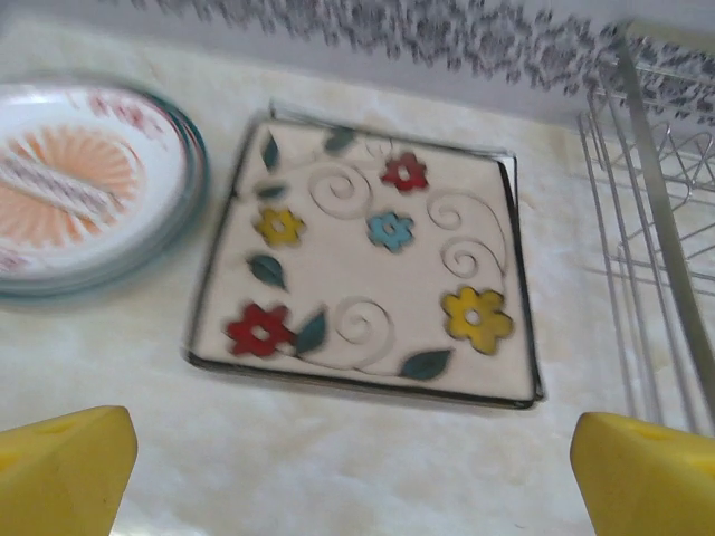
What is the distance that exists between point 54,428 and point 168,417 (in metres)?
0.21

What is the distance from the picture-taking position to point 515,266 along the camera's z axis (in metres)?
0.32

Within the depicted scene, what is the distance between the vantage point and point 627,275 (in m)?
0.38

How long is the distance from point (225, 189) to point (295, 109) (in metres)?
0.11

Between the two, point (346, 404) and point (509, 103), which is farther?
point (509, 103)

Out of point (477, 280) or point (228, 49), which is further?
point (228, 49)

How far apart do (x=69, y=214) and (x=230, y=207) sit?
0.11 m

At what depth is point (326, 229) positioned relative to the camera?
0.32 metres

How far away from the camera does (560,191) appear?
416 millimetres

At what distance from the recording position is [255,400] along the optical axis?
284 mm

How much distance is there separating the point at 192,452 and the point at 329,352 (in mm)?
102

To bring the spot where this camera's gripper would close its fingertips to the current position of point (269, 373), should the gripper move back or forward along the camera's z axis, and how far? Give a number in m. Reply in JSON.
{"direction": "forward", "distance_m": 0.165}

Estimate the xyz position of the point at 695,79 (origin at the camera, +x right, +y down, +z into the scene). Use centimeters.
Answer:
(32.0, -17.8, 40.3)

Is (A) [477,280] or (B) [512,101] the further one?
(B) [512,101]

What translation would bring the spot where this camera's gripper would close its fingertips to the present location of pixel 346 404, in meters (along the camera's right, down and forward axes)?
(-0.003, 0.054, 0.198)

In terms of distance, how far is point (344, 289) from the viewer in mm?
293

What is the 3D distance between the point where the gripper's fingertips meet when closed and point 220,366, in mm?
182

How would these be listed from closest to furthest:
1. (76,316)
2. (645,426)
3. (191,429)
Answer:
(645,426), (191,429), (76,316)

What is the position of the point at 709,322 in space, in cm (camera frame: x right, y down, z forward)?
(30.6, 4.3, 36.9)

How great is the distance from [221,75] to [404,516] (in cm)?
40.7

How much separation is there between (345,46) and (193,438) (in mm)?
360

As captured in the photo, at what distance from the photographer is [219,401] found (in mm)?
281

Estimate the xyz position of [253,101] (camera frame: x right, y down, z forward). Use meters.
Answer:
(-0.092, -0.161, 0.413)

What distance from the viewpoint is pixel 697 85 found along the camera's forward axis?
0.41m

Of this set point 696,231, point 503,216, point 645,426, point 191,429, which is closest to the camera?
point 645,426

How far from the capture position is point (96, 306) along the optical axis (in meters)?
0.30

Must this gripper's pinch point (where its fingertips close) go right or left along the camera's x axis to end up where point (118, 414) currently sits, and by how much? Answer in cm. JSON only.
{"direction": "left", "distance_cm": 4.8}
